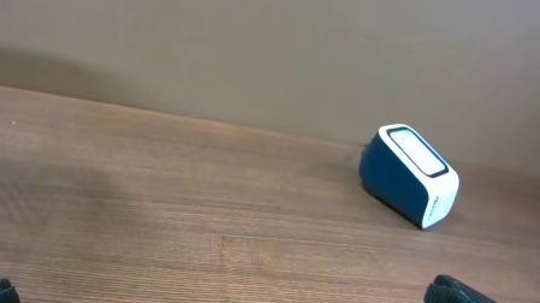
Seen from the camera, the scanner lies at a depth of 47.4 cm.
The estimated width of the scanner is 12.7 cm.
